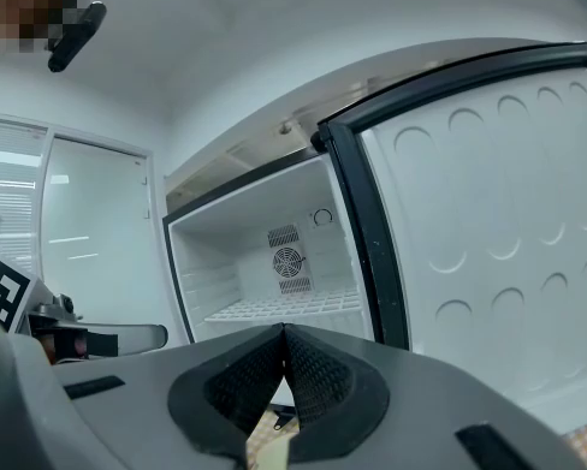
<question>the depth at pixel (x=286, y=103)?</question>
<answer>Close to 44.8 inches.</answer>
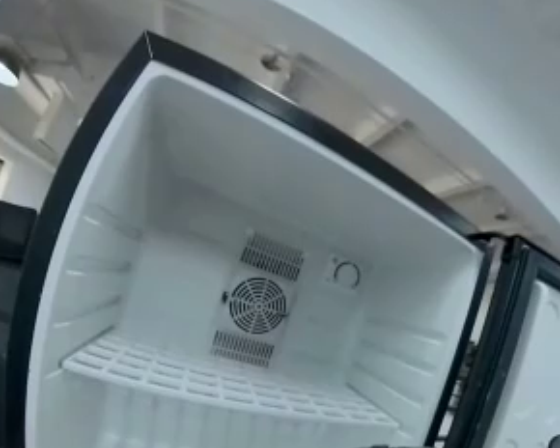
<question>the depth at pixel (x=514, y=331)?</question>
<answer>Close to 8.6 inches.</answer>
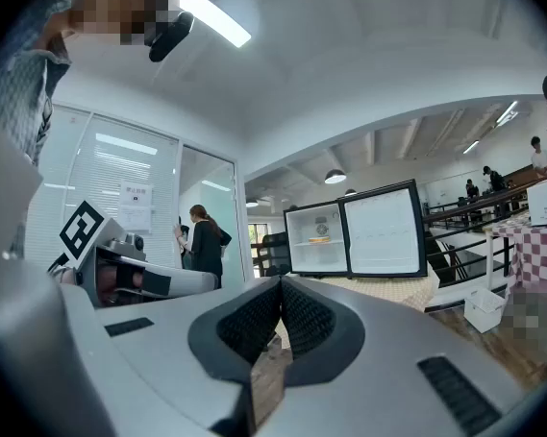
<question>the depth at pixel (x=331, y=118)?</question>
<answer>Close to 59.3 inches.</answer>
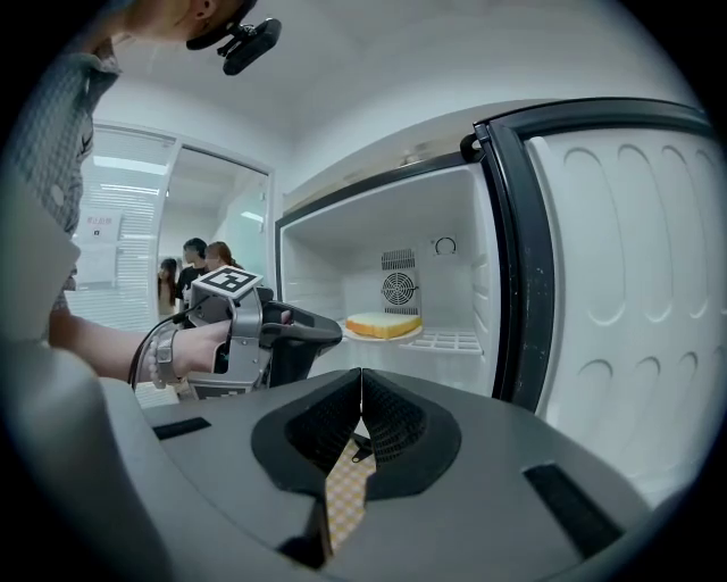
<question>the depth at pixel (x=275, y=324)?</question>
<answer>Close to 6.9 inches.</answer>
